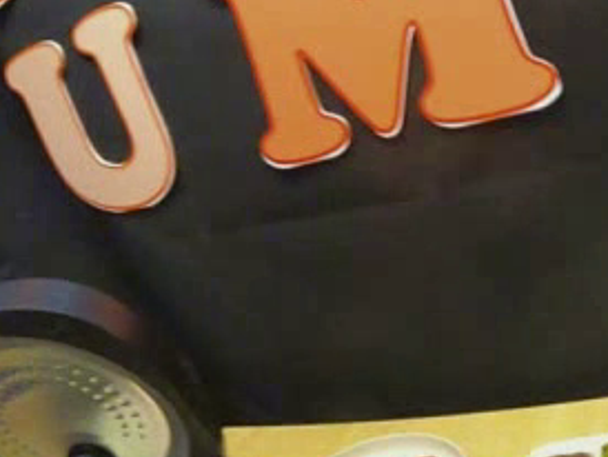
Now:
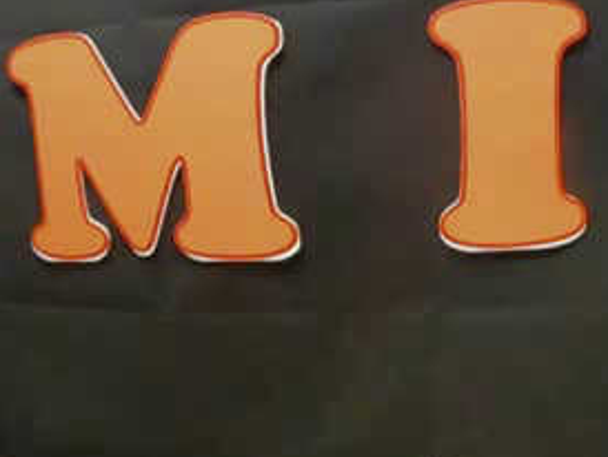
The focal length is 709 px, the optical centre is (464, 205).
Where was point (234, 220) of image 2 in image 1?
[483, 75]
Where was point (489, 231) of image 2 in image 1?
out of view
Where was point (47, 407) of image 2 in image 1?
[304, 329]
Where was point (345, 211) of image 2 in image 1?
[598, 43]
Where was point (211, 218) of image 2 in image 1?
[458, 78]
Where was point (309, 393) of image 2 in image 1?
[598, 257]
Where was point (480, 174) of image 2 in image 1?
out of view
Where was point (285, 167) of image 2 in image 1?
[528, 7]
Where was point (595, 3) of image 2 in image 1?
out of view
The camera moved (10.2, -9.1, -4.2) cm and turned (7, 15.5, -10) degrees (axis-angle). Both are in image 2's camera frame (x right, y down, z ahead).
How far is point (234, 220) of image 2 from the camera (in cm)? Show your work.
In image 1: (483, 75)
Lens distortion: too large to triangulate
Depth ~ 76.5 cm
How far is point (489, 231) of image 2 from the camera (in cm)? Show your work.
In image 1: out of view, so can't triangulate
Depth ~ 76.3 cm
